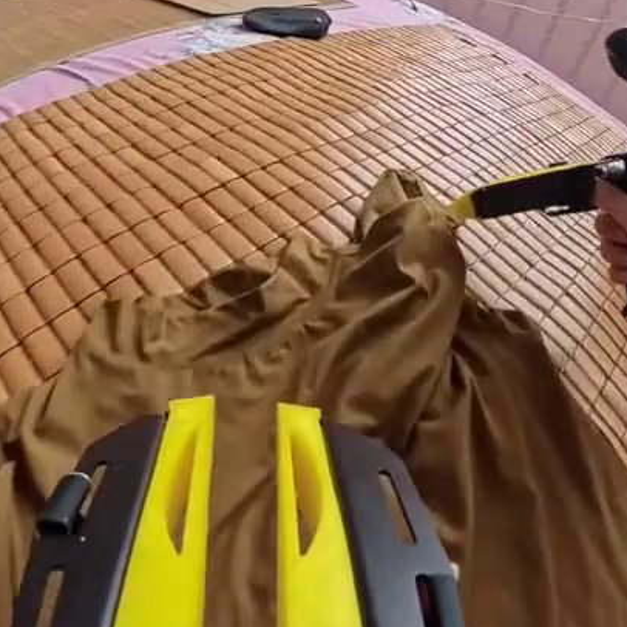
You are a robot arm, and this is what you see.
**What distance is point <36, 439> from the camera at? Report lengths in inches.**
9 in

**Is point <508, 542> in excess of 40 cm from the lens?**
Nope

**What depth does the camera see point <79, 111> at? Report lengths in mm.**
482 mm

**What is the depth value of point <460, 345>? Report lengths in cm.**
35 cm

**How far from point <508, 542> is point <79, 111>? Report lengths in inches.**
25 in

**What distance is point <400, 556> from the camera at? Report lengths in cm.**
7 cm

